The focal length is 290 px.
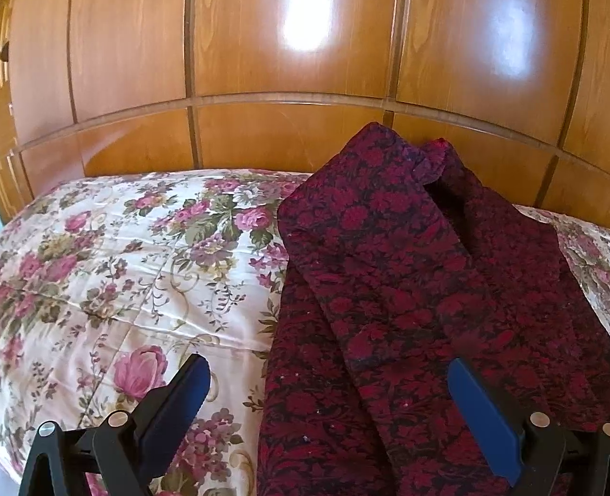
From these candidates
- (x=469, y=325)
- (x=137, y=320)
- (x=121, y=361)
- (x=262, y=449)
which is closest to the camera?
(x=262, y=449)

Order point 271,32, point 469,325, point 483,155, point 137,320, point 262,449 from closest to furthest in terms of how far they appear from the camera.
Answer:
point 262,449 → point 469,325 → point 137,320 → point 271,32 → point 483,155

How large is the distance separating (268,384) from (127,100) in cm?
65.7

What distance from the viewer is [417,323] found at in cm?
19.6

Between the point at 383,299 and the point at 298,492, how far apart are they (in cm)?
15.7

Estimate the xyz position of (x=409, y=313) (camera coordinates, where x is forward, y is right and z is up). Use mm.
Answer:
(206, 78, -48)

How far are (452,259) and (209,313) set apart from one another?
218 millimetres

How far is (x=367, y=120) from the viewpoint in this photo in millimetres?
496

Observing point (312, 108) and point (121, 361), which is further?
point (312, 108)

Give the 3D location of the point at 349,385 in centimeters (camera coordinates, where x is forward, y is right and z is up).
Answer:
(17.8, 2.8, -9.1)

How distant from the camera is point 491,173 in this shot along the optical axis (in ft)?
1.64

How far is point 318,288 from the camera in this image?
9.68 inches

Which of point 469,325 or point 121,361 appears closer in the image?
point 469,325

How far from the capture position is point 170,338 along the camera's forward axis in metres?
0.23

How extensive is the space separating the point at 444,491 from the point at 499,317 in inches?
4.78

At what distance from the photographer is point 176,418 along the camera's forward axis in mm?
73

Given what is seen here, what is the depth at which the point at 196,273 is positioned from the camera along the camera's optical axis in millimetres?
306

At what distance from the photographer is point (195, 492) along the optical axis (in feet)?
0.42

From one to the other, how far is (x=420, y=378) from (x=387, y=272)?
98 millimetres

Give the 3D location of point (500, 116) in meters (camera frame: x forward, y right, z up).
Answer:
(0.427, 0.361, 0.264)

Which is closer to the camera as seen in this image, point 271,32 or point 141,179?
point 271,32

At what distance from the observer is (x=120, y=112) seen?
52.5 centimetres

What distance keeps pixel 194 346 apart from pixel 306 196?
18.0 centimetres
